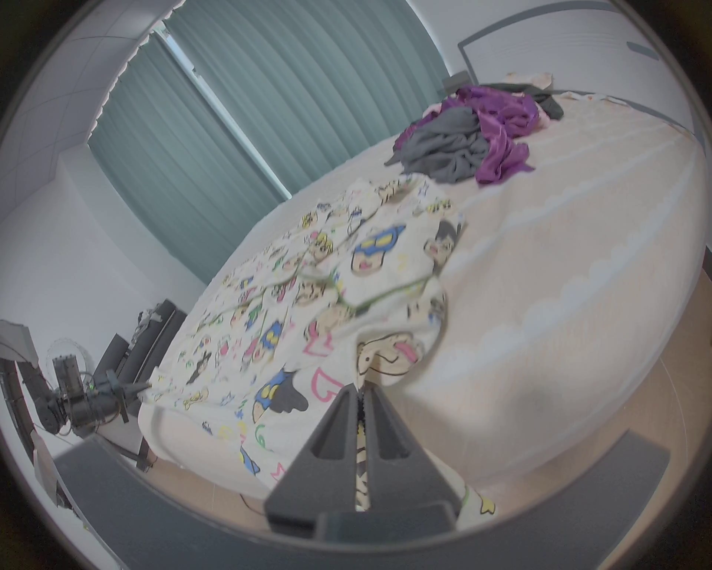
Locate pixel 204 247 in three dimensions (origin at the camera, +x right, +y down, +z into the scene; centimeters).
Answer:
(-162.9, -39.7, 171.5)

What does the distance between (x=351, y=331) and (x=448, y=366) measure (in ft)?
0.209

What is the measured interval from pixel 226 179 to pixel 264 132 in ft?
1.748

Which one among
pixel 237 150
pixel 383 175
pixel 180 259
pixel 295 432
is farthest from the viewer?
pixel 180 259

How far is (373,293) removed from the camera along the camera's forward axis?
5.12 inches

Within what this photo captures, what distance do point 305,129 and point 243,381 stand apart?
1680 millimetres

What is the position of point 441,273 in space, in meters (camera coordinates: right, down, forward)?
(0.065, -0.008, 0.137)

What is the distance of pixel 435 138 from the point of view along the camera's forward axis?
0.704ft

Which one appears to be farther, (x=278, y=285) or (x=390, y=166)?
(x=390, y=166)

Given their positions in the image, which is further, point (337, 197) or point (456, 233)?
point (337, 197)

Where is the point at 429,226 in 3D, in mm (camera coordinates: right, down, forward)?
(60, -47, 145)

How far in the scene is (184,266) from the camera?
1.806 metres

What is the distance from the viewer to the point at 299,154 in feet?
4.329

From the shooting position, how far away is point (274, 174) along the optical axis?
4.581 ft

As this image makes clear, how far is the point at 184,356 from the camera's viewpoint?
1.005 feet

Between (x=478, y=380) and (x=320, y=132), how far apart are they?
171.3 cm

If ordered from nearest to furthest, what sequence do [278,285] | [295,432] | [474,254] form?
[295,432] → [474,254] → [278,285]

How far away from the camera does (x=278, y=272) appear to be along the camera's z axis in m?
0.290

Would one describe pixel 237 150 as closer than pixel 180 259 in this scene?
Yes

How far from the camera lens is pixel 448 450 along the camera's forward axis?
6.6cm

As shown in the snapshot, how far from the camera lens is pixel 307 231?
37.1cm

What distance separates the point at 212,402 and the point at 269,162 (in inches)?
67.31

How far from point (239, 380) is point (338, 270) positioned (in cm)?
15.0
